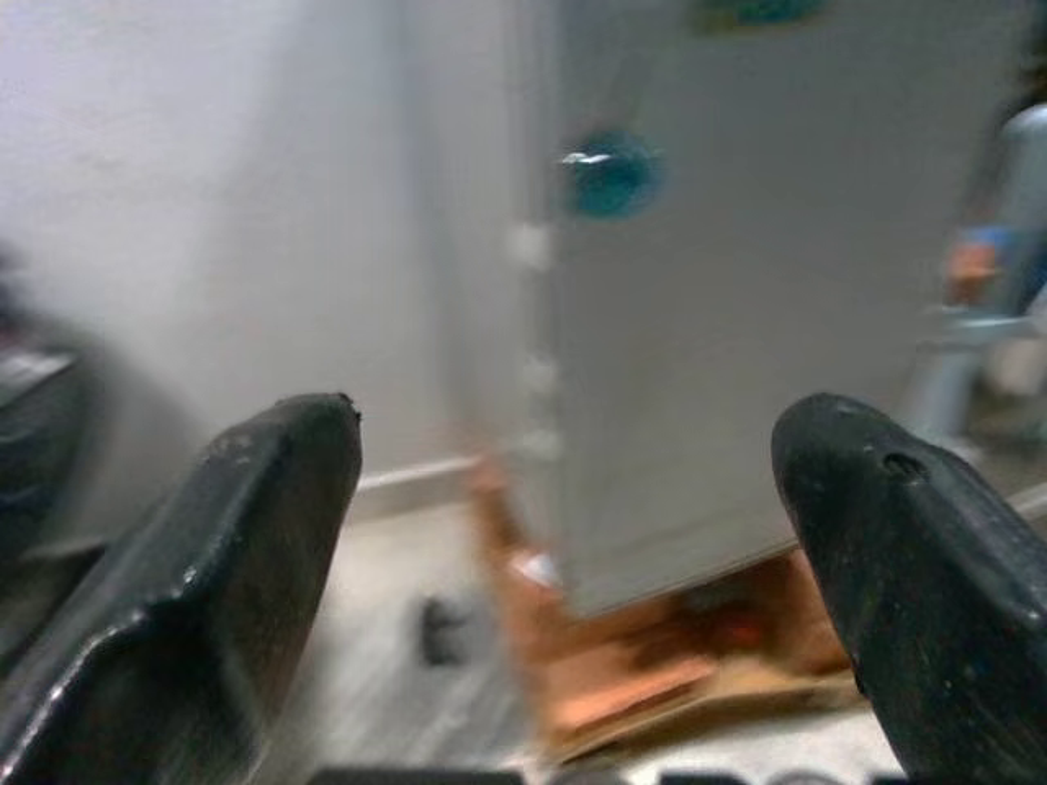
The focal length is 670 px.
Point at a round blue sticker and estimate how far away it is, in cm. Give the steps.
Location: (609, 174)
Edges: (574, 210), (643, 140)
Apparent size = sqrt((643 - 574)^2 + (210 - 140)^2) = 98 px
Physical size ≈ 6.8 cm
Depth = focal length * physical size / apparent size = 670 * 6.8 / 98 = 46.5 cm
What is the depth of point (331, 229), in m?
0.906
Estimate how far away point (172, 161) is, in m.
0.827
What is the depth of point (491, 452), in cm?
92.6
